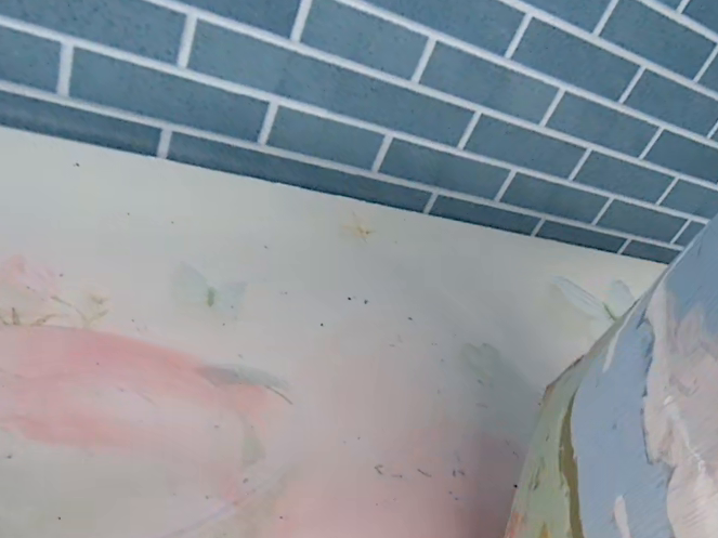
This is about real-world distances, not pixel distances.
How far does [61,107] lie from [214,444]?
0.802ft

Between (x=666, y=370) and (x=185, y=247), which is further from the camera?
(x=185, y=247)

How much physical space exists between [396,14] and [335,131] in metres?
0.097

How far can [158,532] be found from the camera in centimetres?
37.3

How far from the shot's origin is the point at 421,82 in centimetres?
59.7

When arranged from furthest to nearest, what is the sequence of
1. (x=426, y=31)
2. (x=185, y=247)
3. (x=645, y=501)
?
(x=426, y=31)
(x=185, y=247)
(x=645, y=501)

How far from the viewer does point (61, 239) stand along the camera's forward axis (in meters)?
0.479

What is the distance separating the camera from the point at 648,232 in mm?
769

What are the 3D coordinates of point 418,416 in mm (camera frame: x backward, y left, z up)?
(-484, -39, -92)

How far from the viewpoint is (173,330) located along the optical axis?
461 millimetres

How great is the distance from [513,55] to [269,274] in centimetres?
25.0

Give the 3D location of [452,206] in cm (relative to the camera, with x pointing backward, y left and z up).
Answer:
(-68.6, -8.8, 5.1)

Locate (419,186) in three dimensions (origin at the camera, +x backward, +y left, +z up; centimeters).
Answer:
(-66.3, -5.7, 6.3)

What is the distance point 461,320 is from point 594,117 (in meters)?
0.224

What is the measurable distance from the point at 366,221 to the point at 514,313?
0.135 meters

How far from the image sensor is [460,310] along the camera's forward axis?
57.4 centimetres

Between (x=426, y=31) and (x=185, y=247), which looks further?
(x=426, y=31)

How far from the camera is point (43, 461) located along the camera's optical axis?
38.2cm

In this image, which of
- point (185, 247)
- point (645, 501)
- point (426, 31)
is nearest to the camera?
point (645, 501)

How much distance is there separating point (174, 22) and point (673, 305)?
387 millimetres

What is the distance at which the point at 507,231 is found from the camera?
2.226 feet

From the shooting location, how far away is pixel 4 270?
17.72 inches
